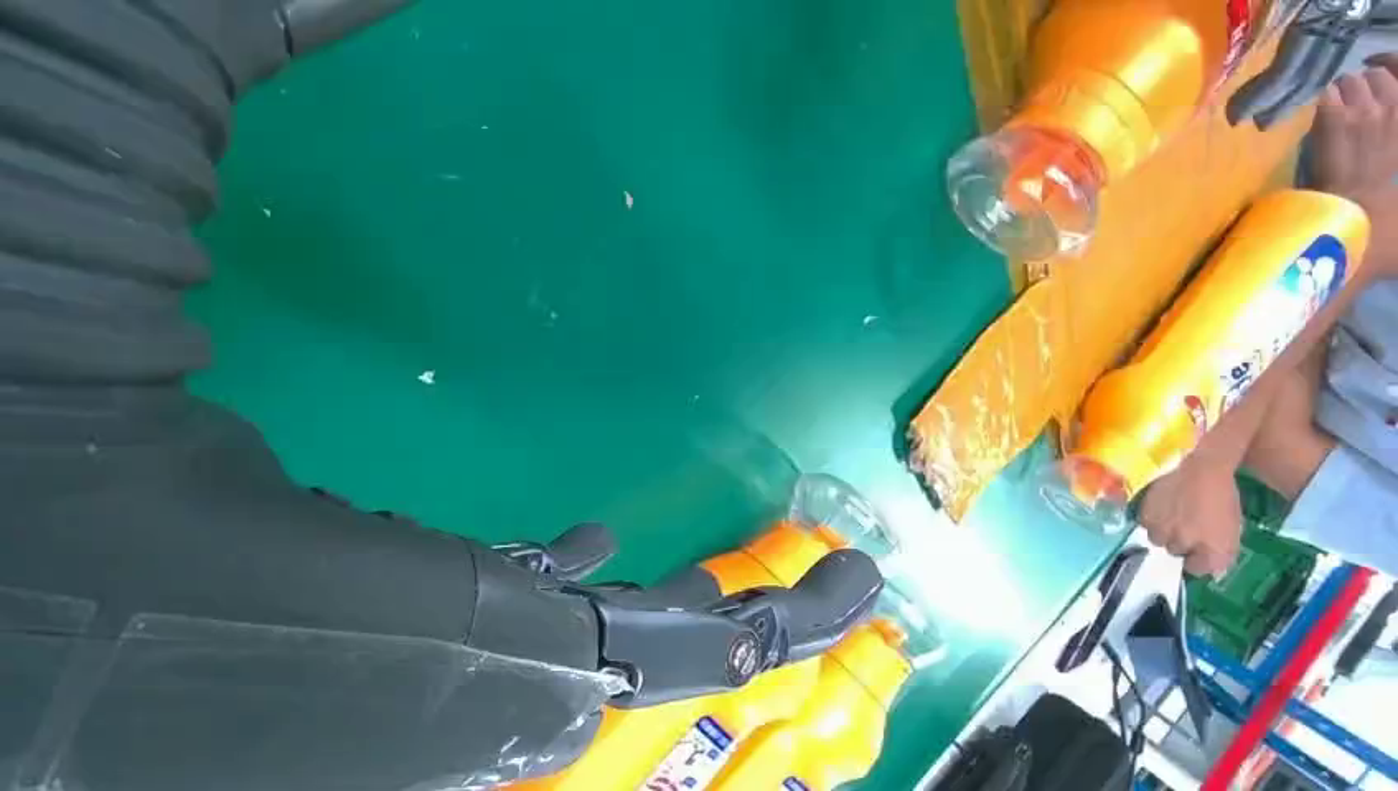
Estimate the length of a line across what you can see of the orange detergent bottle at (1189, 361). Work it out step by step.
True span ≈ 27.3 cm
Opposite edges: (1059, 504), (1340, 199)
Span in the image = √((1340 − 1059)² + (504 − 199)²) = 415 px
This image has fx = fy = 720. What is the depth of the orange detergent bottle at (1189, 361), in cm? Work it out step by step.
Distance = focal length × true span / span in the image = 720 × 27.3 / 415 = 47.4 cm
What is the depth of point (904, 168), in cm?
29.5
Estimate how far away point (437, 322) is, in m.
0.208
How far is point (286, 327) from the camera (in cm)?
18.5
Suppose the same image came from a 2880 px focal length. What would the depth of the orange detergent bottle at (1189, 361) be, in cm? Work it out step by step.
Distance = focal length × true span / span in the image = 2880 × 27.3 / 415 = 189.5 cm
